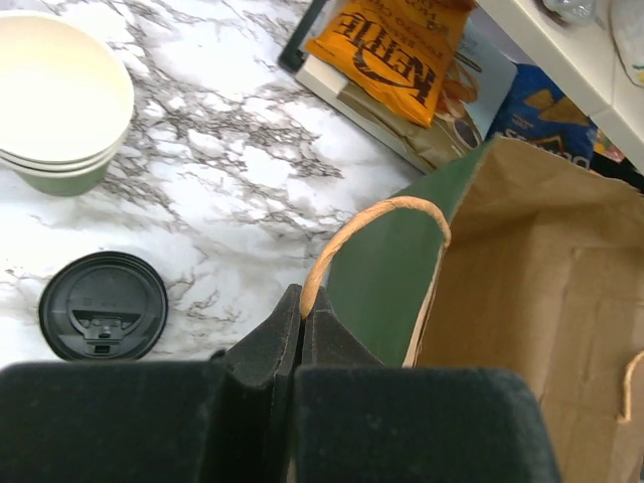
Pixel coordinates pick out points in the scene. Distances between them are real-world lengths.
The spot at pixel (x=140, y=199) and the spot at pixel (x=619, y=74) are 0.48 m apart.
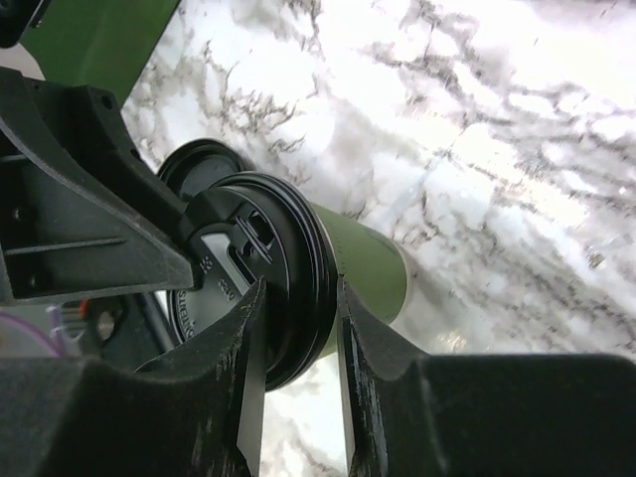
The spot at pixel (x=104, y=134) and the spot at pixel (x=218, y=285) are 0.11 m apart.
